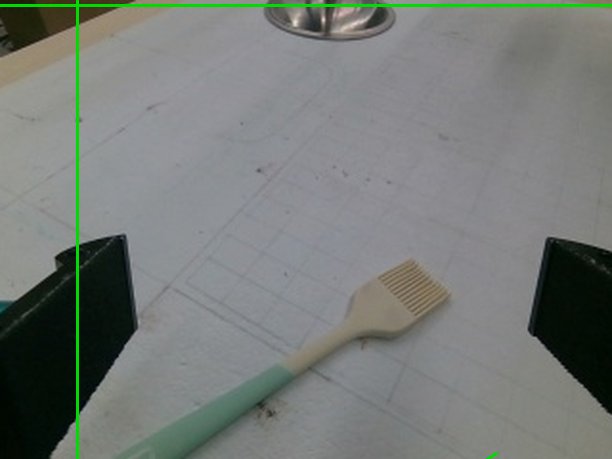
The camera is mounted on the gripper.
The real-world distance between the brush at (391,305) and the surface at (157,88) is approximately 27.1 centimetres.
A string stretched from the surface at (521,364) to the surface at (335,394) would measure 9.2 centimetres.
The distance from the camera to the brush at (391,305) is 21.4 centimetres.
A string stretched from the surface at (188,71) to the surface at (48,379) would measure 35.8 centimetres.
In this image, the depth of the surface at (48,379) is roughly 6.3 centimetres.
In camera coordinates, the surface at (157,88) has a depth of 35.1 centimetres.
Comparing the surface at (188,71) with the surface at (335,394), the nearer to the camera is the surface at (335,394).
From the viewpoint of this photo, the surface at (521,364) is 20.3 centimetres away.
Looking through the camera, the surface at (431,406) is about 18.7 centimetres away.
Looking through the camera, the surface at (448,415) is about 18.5 centimetres away.
